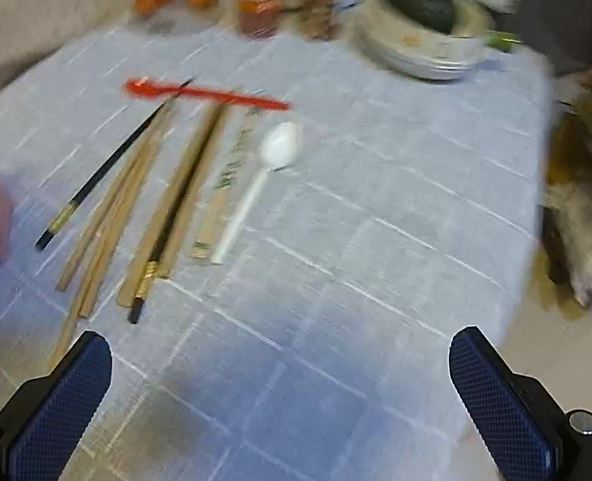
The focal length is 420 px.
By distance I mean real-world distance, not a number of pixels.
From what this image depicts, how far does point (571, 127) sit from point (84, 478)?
0.787 m

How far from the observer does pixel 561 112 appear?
0.591 metres

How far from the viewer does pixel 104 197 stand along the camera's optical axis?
353 millimetres

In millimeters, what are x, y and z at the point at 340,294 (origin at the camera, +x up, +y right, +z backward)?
(-43, 35, -328)

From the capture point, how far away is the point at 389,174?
39.7cm

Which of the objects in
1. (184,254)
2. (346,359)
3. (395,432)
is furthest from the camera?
(184,254)

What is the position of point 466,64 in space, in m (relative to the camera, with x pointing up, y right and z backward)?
(0.212, 0.211, -0.456)

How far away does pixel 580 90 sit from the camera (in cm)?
53.3

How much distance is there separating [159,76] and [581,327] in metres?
0.765

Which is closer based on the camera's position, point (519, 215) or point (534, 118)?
point (519, 215)

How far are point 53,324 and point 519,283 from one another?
0.401m

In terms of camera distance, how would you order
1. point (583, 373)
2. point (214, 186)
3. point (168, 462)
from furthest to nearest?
point (583, 373), point (214, 186), point (168, 462)

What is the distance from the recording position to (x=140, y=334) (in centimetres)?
29.5

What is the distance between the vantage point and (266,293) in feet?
1.060

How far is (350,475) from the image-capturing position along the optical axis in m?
0.255

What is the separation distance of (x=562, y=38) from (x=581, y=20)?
0.330 ft

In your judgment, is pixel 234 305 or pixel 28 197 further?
pixel 28 197

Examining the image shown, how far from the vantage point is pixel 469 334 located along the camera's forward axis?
0.106 m

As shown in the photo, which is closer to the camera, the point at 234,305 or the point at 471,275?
the point at 234,305

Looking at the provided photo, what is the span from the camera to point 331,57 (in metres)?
0.490

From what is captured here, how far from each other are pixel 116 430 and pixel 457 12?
543mm

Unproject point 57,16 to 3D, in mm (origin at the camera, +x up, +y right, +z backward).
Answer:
(397, -425, -589)

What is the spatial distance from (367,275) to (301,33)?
0.350 metres
